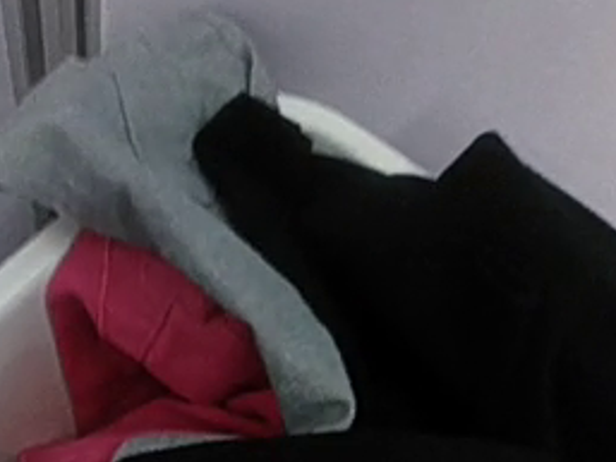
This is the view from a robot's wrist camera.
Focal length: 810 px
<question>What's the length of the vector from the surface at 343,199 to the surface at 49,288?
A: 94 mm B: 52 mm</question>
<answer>A</answer>
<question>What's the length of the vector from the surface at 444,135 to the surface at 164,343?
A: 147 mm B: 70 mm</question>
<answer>A</answer>
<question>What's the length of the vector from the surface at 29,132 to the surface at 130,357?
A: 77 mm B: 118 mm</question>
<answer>A</answer>
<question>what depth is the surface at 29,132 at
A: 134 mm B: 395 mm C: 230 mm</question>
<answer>C</answer>
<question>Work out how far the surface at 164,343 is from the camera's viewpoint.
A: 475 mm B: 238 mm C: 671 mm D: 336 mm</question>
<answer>B</answer>
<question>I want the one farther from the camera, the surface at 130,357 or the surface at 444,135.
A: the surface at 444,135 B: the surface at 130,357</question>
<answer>A</answer>
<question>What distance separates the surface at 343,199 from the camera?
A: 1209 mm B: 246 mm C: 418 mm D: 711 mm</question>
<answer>B</answer>
